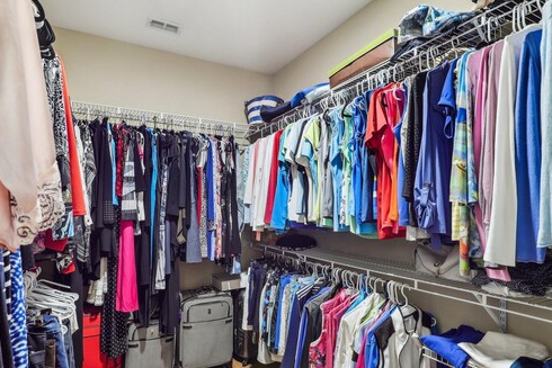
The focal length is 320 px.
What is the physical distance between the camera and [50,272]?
2336mm

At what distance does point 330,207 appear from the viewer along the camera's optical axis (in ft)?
5.97

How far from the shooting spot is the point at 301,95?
2.39 meters

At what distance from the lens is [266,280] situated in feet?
7.79

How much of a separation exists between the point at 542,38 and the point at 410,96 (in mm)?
456

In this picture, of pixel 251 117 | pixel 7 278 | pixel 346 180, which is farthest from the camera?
pixel 251 117

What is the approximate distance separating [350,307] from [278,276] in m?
0.76

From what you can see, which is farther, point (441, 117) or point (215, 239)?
point (215, 239)

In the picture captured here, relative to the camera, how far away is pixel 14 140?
49cm

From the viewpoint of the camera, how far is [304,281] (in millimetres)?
2067

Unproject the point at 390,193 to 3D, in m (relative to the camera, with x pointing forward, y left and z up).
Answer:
(1.49, -0.53, -0.05)

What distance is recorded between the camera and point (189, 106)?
3097 mm

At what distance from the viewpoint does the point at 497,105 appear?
1110mm

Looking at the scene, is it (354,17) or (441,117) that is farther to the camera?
(354,17)

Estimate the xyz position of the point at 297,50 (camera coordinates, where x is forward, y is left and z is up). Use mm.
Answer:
(3019, -200, 1204)

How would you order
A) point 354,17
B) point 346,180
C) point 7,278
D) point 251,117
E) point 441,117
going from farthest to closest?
point 251,117 → point 354,17 → point 346,180 → point 441,117 → point 7,278

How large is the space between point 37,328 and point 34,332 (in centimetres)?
4

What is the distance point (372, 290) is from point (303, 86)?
78.4 inches

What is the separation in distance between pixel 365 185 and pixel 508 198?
64 cm

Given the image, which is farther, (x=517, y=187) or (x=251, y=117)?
(x=251, y=117)

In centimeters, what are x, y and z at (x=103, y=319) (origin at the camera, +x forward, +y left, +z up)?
(226, 125, -98)

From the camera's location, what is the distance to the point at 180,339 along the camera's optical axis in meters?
2.47

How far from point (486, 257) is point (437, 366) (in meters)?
0.74
